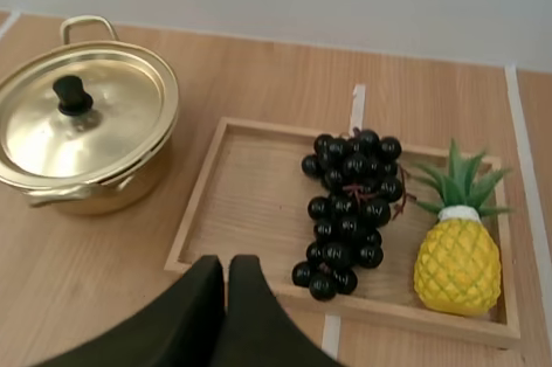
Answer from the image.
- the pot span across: 166 millimetres
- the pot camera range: 367 millimetres
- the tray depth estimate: 400 millimetres
